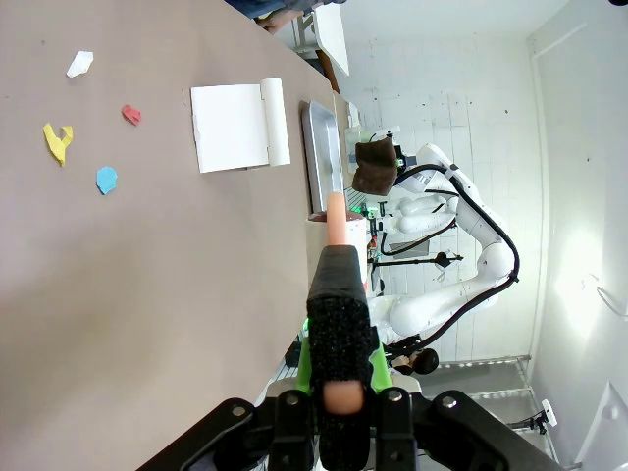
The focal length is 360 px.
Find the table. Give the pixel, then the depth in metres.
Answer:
(148, 295), 0.301 metres

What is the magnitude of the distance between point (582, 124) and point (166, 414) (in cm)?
341.6

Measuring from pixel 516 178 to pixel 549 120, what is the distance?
0.729 m

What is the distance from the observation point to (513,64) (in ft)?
9.751

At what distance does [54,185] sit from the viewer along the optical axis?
0.205 metres

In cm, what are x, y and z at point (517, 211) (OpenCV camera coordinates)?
(217.0, -31.6, 336.5)

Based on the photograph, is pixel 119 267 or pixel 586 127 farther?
pixel 586 127

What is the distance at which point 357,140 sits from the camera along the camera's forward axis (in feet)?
7.334

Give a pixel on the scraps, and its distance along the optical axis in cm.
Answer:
(106, 179), 25.5 cm

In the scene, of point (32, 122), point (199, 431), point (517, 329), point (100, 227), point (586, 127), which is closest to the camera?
point (199, 431)

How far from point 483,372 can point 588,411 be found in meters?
1.762

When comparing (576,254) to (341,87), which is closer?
(576,254)

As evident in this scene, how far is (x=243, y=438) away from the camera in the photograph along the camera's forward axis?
90 millimetres

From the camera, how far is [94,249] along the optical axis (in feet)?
0.795

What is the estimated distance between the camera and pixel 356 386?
106mm

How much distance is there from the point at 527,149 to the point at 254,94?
3.692 meters

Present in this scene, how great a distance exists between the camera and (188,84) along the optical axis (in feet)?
1.210

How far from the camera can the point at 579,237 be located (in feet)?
8.586

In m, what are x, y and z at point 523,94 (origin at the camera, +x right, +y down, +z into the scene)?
(2.181, -1.524, 3.041)
